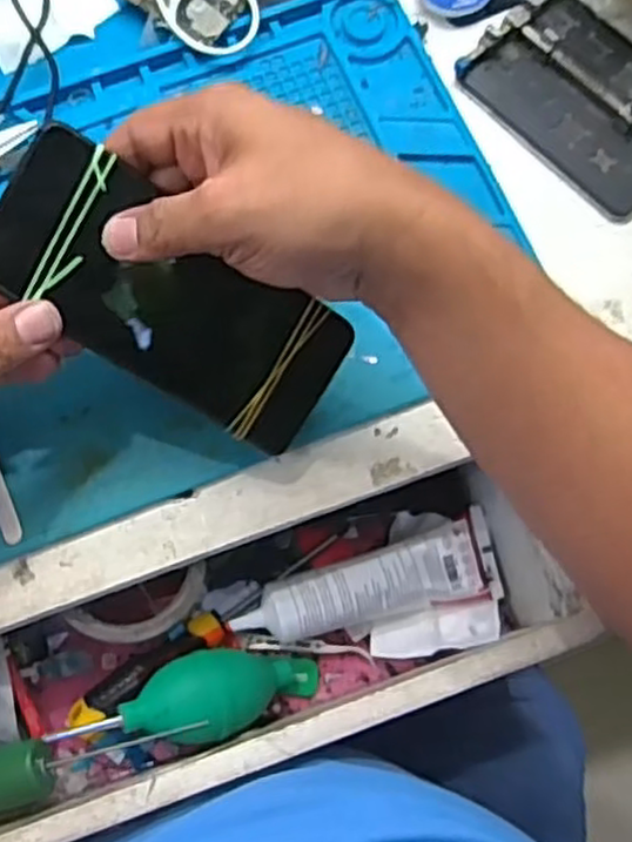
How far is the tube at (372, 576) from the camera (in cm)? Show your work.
Opposite edges: (230, 624), (492, 549)
Real span ≈ 16.0 cm
Span in pixels = sqrt((492 - 230)^2 + (624 - 549)^2) = 273 px
Focal length ≈ 840 px
Distance from the camera = focal length * real span / span in pixels = 840 * 16.0 / 273 = 49.2 cm
